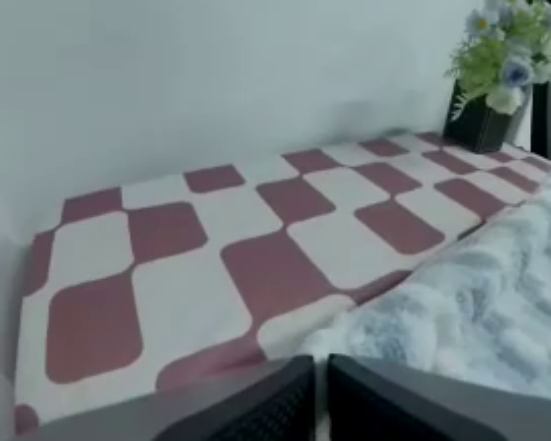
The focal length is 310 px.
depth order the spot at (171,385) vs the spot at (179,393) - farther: the spot at (171,385)
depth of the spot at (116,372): 16.5 cm
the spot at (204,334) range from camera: 19.1 cm
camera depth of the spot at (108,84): 33.1 cm
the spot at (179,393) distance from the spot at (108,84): 36.8 cm
